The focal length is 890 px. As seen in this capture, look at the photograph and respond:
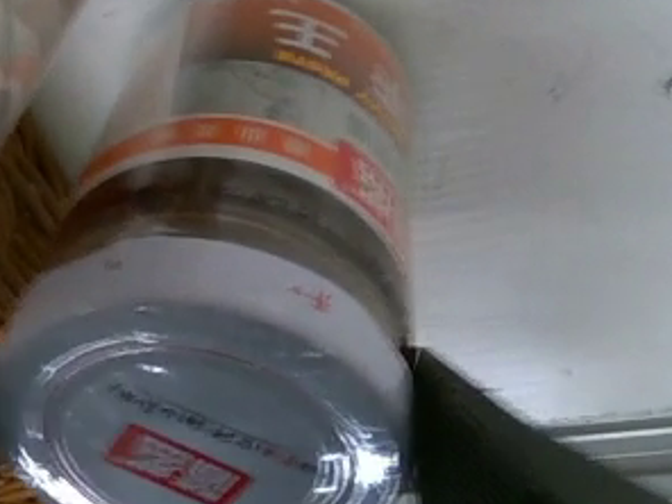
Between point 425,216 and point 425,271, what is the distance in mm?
17

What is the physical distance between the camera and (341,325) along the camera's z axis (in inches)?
4.54

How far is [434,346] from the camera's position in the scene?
0.24 metres

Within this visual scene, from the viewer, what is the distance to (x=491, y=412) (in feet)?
0.38

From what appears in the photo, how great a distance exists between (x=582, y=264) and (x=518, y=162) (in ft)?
0.11

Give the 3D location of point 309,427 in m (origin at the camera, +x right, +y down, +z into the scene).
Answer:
(-0.004, 0.023, 0.118)

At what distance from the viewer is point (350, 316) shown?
117 millimetres

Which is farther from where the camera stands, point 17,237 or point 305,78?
point 17,237

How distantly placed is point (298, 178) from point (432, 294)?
0.11 m

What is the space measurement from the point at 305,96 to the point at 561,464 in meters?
0.07

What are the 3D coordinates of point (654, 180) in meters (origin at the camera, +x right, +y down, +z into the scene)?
(0.070, -0.016, 0.205)

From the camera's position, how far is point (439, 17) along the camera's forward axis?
0.18 metres

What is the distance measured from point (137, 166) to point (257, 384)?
1.56 inches

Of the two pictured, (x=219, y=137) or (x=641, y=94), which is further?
(x=641, y=94)

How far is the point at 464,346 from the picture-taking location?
0.24 m

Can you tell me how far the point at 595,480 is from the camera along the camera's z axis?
0.09 meters

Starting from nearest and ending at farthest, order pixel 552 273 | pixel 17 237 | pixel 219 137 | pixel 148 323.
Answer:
1. pixel 148 323
2. pixel 219 137
3. pixel 17 237
4. pixel 552 273

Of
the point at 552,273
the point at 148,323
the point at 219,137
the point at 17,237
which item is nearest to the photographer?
the point at 148,323

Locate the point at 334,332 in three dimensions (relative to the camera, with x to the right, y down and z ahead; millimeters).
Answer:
(0, 10, 114)

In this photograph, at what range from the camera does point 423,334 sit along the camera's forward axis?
0.24 meters

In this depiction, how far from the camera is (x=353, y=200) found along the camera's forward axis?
5.23 inches
